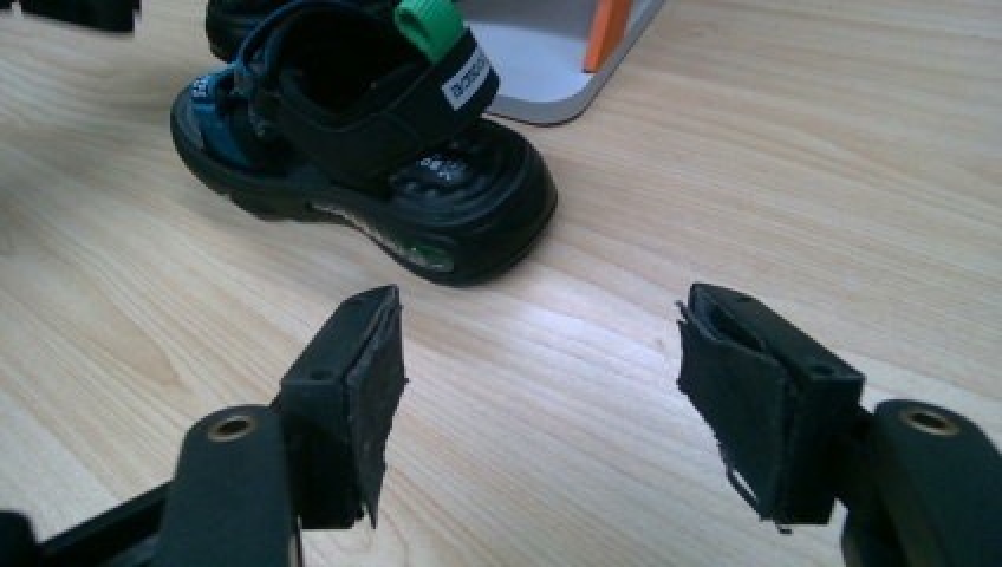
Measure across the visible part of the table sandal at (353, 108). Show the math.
True span ~ 12.1 cm
Opposite edges: (234, 64), (550, 182)
Span in the image = sqrt((550 - 234)**2 + (182 - 64)**2) = 337 px
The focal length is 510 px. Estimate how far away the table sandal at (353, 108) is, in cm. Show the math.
Distance from the camera = focal length * true span / span in the image = 510 * 12.1 / 337 = 18.3 cm
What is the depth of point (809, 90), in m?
0.249
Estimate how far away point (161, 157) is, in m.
0.286
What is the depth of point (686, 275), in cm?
19.7
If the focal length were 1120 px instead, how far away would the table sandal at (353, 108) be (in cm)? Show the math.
Distance from the camera = focal length * true span / span in the image = 1120 * 12.1 / 337 = 40.2 cm
